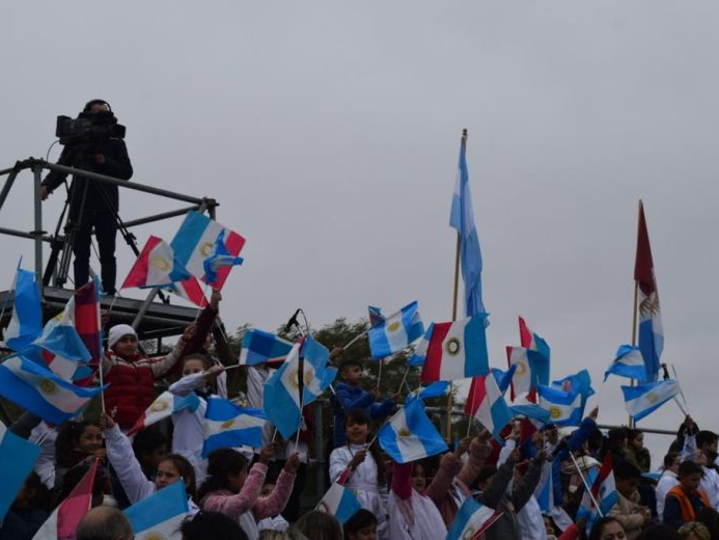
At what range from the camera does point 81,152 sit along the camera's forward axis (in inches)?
508

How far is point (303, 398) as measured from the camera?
31.7ft

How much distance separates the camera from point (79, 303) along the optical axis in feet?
32.2

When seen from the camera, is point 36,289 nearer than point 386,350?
Yes

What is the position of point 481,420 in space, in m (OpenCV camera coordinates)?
(0.90, 1.10, 10.46)

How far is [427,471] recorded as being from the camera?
11.2 metres

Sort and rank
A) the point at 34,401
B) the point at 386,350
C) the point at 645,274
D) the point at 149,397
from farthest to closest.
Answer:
the point at 645,274 > the point at 386,350 > the point at 149,397 > the point at 34,401

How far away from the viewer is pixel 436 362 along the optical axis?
36.9ft

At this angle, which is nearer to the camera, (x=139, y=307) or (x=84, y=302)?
(x=84, y=302)

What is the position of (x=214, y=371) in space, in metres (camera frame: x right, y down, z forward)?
(-1.01, 0.70, 9.84)

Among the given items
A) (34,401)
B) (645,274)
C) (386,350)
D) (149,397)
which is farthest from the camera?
(645,274)

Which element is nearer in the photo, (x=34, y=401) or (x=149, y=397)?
(x=34, y=401)

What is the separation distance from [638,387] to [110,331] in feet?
18.6

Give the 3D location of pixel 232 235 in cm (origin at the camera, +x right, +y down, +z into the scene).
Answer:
(-109, -30, 1227)

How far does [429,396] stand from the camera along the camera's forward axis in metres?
11.4

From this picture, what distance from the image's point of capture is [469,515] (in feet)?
31.8

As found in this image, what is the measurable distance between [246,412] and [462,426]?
596 inches

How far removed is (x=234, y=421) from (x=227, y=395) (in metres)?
1.75

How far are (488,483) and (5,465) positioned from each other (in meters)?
4.20

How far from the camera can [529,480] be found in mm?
10993

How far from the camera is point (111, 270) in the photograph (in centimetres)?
1290

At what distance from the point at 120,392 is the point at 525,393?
376 centimetres

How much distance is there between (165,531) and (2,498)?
4.49 ft
